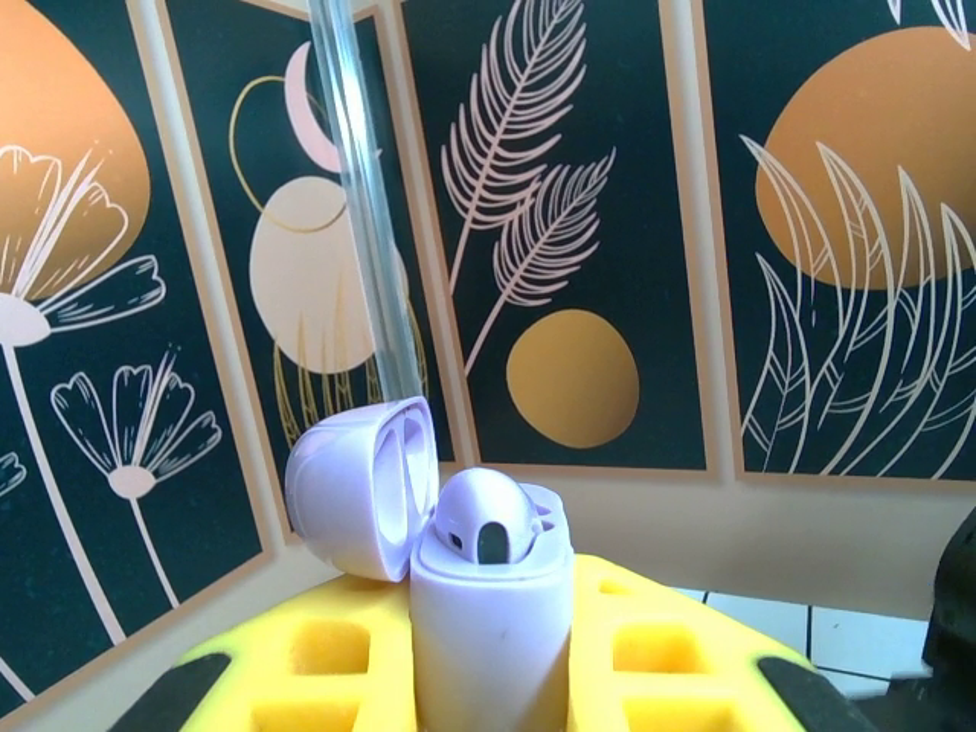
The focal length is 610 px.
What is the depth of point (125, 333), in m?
0.556
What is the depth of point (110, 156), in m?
0.551
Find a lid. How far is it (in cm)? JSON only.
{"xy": [360, 473], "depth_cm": 7.5}
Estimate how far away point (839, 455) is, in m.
0.631
